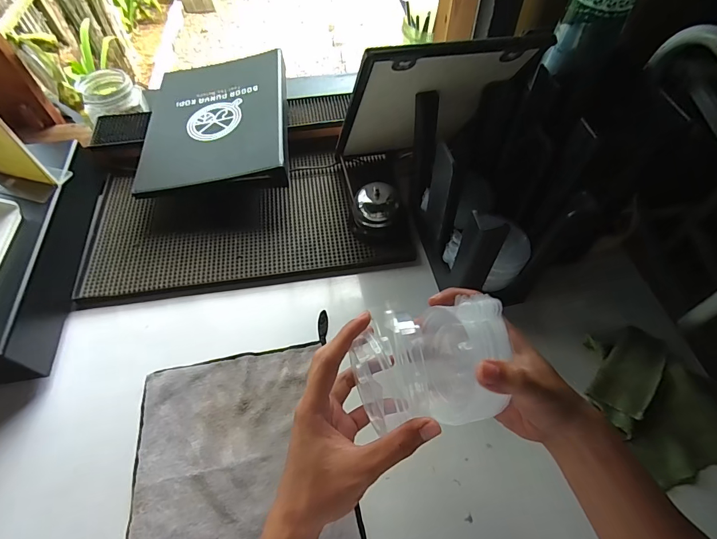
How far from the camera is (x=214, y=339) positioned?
0.531 m

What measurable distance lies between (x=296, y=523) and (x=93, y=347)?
1.274ft

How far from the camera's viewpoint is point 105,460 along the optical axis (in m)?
0.436

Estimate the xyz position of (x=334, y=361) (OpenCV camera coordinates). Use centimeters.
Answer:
(-1.8, 6.9, 28.9)

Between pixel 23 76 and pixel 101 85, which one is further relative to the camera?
pixel 101 85

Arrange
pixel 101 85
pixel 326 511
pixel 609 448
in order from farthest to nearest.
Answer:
pixel 101 85
pixel 609 448
pixel 326 511

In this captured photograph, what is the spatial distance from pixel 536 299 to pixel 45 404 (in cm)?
63.8

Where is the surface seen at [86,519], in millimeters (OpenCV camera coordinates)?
(-290, 266, 410)

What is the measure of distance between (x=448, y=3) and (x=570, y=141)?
31.6 cm

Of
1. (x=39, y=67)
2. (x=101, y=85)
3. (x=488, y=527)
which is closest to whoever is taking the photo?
(x=488, y=527)

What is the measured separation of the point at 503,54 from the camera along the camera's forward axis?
437 millimetres

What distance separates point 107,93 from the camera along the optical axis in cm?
73.1

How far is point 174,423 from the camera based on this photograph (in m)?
0.457

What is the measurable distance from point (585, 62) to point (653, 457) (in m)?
0.454

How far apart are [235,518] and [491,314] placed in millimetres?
345

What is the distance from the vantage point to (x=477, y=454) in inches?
17.44

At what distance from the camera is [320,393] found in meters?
0.284

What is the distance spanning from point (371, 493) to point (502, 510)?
14.3 cm

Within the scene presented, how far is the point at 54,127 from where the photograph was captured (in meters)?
0.706

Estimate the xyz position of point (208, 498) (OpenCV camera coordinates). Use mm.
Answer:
(-162, 246, 414)

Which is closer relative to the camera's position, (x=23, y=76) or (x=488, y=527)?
(x=488, y=527)

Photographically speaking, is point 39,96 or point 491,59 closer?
point 491,59

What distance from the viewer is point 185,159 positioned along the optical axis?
0.606 meters
